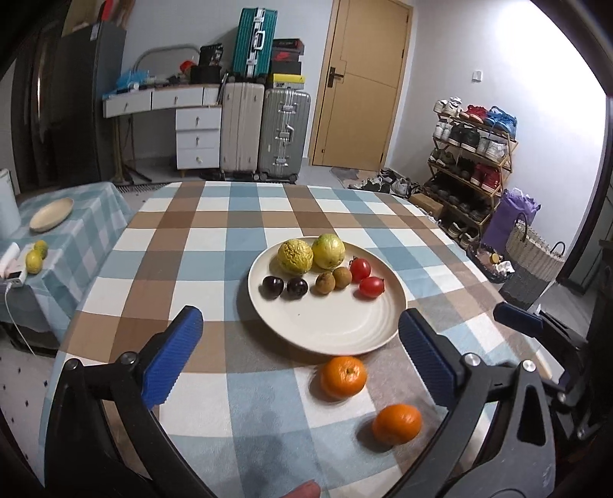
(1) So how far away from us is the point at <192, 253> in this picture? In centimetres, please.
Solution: About 42.9 cm.
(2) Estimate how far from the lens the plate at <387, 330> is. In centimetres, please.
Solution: About 32.4 cm.
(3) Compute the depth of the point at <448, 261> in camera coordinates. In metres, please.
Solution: About 0.545 m.
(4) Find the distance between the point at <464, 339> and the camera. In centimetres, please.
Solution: About 32.9 cm.
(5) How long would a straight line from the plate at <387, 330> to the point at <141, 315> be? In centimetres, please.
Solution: About 37.7 cm.
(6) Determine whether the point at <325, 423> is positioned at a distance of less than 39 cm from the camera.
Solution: Yes.
